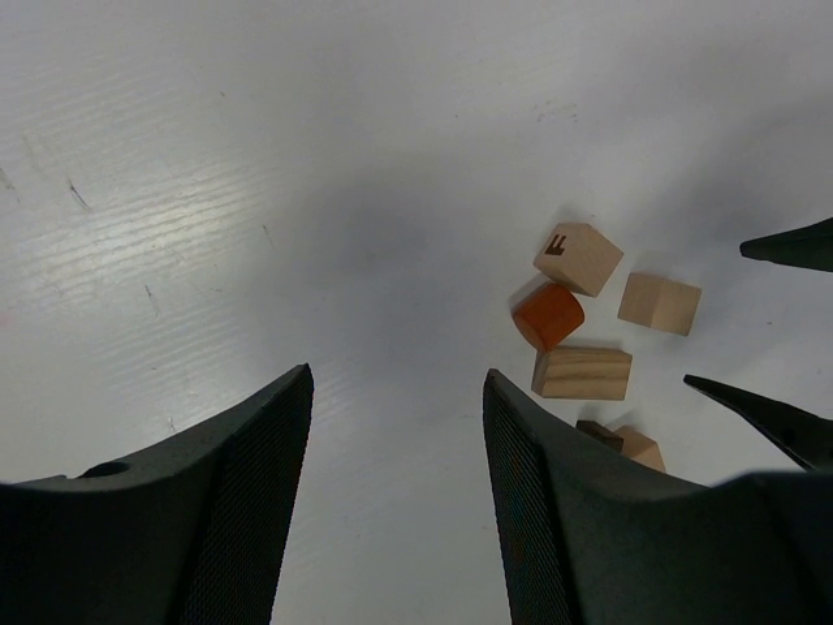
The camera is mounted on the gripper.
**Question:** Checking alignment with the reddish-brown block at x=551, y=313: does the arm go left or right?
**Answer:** Relative to the gripper, the reddish-brown block at x=551, y=313 is on the right.

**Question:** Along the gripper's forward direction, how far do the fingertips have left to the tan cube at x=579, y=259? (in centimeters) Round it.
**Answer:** The fingertips would draw even with the tan cube at x=579, y=259 after a forward move of 12 centimeters.

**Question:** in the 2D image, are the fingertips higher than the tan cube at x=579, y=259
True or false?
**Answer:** False.

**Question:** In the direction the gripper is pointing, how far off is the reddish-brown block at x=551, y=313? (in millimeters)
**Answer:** The remaining forward travel before the fingers are even with the reddish-brown block at x=551, y=313 is 99 millimeters.

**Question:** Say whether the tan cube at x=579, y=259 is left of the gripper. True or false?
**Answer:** false

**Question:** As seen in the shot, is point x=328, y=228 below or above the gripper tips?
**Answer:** Point x=328, y=228 appears above the gripper tips in the shot.

